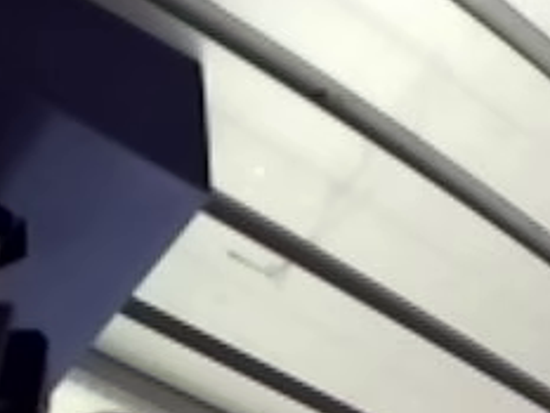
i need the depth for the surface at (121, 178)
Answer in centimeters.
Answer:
around 19.5 centimeters
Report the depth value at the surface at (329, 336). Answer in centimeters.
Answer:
around 31.6 centimeters
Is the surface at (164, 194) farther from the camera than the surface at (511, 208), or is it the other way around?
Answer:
the surface at (511, 208)
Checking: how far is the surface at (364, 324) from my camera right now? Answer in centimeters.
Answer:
around 31.5 centimeters
